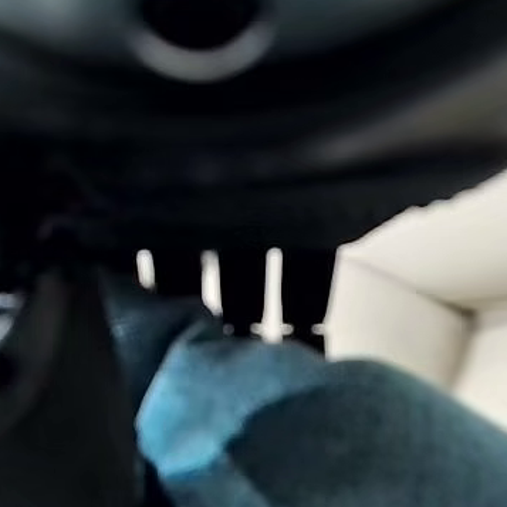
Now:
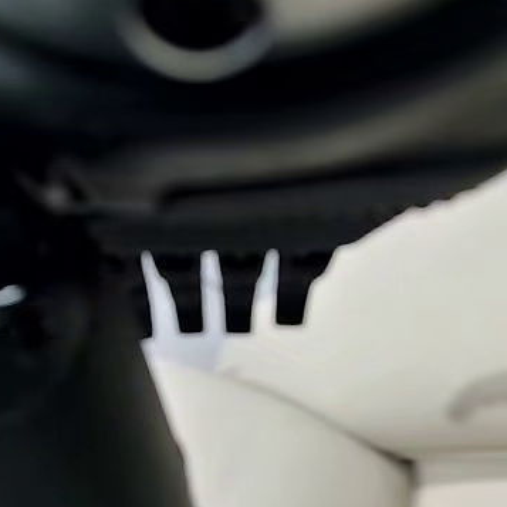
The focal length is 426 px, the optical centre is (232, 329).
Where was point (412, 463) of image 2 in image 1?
[473, 313]
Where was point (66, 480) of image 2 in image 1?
on the gripper
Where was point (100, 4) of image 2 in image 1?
on the gripper
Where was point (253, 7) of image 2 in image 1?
on the gripper
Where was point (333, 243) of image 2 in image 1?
on the gripper
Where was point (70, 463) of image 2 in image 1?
on the gripper
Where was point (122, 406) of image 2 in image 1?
on the gripper
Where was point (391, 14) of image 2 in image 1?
on the gripper
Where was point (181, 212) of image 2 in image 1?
on the gripper
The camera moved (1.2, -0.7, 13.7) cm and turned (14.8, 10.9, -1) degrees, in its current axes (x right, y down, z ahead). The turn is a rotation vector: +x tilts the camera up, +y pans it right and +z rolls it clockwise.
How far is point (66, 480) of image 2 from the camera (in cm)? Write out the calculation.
Match in image 1: it moves with the camera, so can't triangulate
Depth by eye ~ 7.1 cm
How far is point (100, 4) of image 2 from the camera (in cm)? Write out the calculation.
Match in image 1: it moves with the camera, so can't triangulate
Depth by eye ~ 3.9 cm
